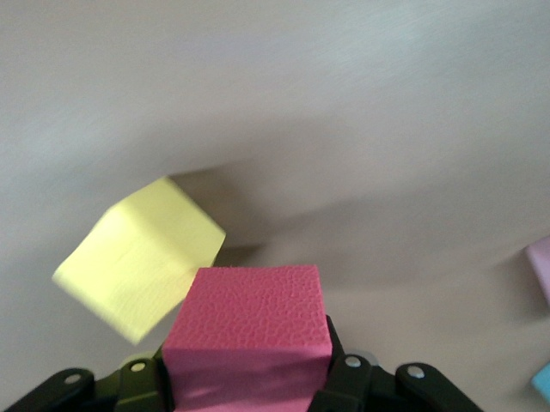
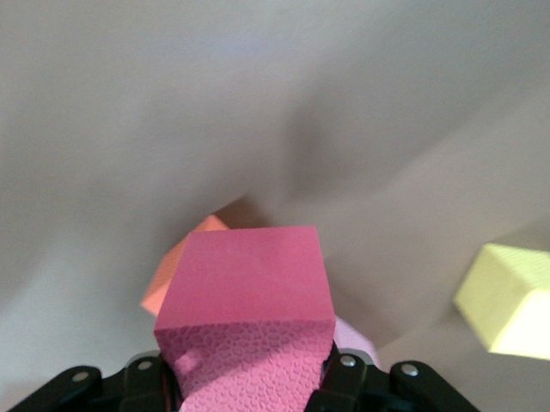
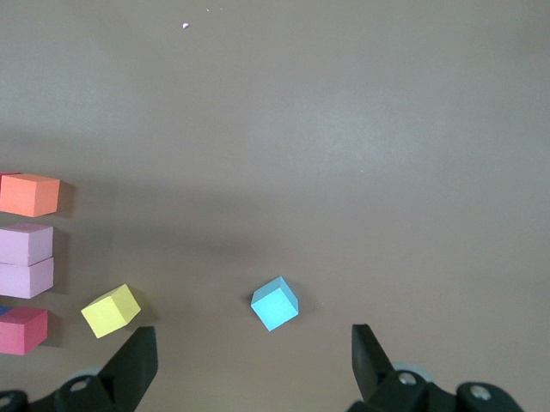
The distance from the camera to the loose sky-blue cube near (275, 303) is 57.1 cm.
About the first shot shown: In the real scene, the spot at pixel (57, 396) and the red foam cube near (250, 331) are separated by 6.1 cm, point to point.
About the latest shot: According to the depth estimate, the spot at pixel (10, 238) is 56.1 cm from the camera.
